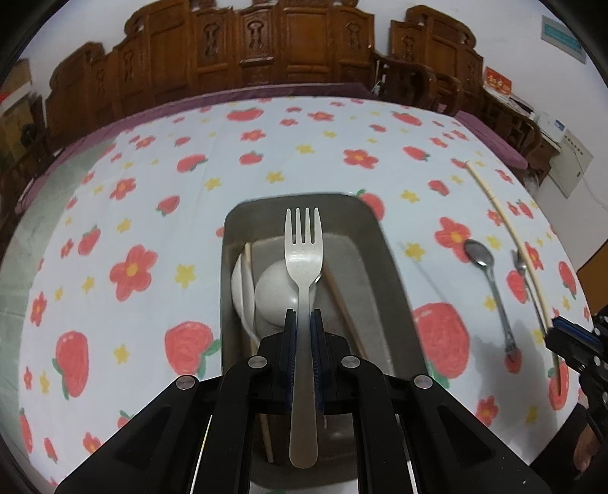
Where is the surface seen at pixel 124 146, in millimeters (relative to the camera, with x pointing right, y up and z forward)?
(-416, 260, 376)

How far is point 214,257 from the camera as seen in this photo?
0.218m

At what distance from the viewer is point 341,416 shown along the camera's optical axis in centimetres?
14.4

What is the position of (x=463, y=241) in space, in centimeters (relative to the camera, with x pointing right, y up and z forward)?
(20.1, 2.1, 24.3)

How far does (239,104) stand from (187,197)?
351 millimetres

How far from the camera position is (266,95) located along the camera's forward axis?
2.584ft

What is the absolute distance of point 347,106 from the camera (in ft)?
1.506

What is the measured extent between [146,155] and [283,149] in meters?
0.269

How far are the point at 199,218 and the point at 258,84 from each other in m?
1.029

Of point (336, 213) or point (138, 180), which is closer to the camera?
point (336, 213)

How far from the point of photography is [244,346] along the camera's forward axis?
0.537ft

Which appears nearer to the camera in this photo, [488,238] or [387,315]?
[387,315]

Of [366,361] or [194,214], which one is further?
[194,214]

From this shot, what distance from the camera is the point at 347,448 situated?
0.129 meters

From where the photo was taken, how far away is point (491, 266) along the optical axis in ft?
0.717

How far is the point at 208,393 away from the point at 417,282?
0.677 feet

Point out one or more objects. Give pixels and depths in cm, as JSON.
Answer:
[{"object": "rectangular steel tray", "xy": [384, 273], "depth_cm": 17.6}, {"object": "white plastic fork", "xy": [303, 273], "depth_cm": 14.5}]

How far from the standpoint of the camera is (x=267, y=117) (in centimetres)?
40.4
